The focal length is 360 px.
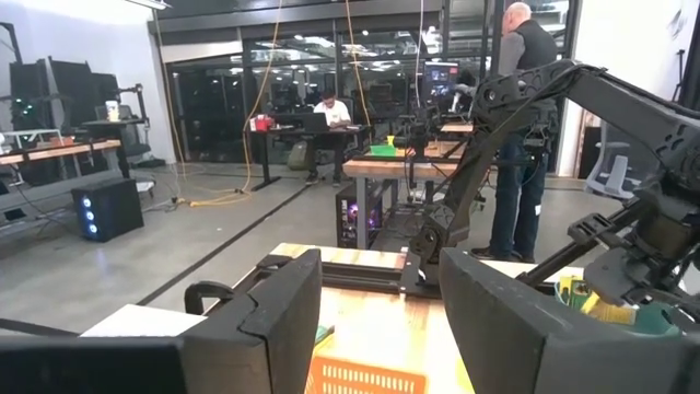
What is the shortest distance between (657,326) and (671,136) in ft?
1.146

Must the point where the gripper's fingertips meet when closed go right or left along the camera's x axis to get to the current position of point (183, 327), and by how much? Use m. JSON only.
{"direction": "left", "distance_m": 0.202}

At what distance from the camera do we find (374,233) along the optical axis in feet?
8.926

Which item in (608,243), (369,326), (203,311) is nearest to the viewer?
(608,243)

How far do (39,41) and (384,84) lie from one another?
3.899m

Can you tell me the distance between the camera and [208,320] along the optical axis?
0.064 meters

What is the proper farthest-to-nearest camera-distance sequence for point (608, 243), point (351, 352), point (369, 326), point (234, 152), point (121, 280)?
point (234, 152), point (121, 280), point (369, 326), point (351, 352), point (608, 243)

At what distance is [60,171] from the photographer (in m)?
3.386

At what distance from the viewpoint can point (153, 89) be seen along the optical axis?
5009 mm

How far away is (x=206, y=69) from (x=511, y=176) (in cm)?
453.4

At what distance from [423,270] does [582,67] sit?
16.79 inches

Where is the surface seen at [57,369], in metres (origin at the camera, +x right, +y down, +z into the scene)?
(-0.030, 0.017, 0.035)

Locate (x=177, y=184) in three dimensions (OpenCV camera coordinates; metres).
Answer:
(-2.508, -0.228, 5.061)

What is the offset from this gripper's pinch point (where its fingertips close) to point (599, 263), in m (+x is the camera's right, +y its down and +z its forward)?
(0.307, 0.062, 0.340)

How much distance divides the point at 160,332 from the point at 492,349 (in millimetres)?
419

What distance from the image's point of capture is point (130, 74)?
4703 millimetres

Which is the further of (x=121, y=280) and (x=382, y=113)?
(x=382, y=113)

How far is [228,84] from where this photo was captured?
16.426 feet

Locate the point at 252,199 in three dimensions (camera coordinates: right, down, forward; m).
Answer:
(-1.244, -0.007, 4.392)

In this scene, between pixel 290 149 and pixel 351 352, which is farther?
pixel 290 149

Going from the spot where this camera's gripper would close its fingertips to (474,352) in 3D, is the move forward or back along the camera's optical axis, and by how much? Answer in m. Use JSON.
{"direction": "back", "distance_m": 0.027}

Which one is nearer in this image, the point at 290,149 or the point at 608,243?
the point at 608,243

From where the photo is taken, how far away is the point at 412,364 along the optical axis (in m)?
0.524

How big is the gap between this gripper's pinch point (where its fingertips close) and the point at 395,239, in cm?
259.1

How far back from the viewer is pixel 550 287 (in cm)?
68.5

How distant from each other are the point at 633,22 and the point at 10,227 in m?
6.551

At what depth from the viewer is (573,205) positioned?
350.2cm
